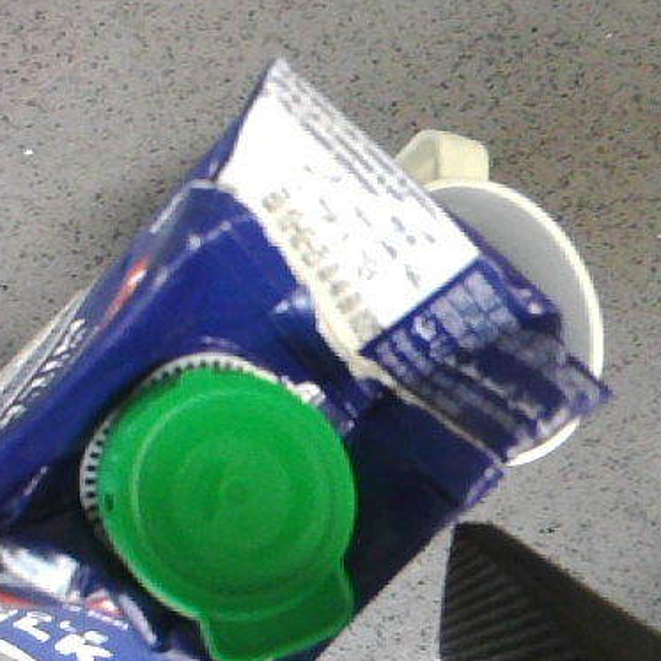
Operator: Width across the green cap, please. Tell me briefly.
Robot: 32 millimeters, roughly.
